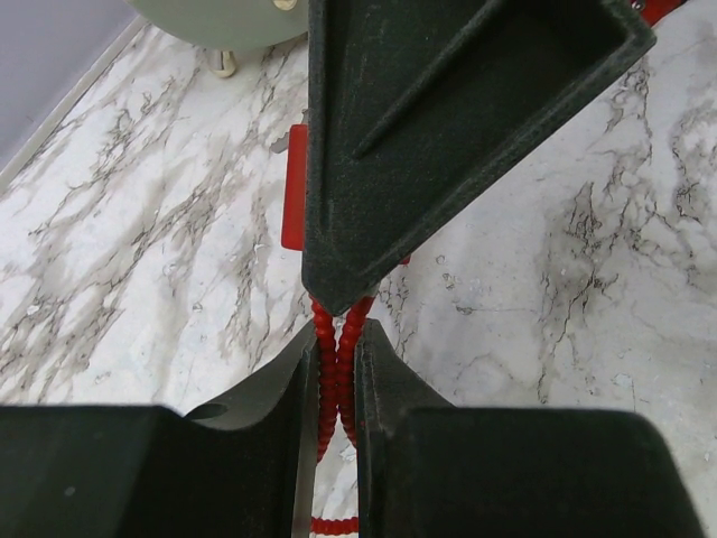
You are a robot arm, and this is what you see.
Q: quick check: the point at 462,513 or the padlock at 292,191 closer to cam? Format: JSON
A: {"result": "point at 462,513"}
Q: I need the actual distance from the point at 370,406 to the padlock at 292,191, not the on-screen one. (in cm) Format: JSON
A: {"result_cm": 5.7}
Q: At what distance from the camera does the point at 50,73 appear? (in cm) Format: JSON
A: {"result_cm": 47.2}
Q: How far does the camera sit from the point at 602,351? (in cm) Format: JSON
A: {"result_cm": 22.0}
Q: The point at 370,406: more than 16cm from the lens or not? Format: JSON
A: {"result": false}
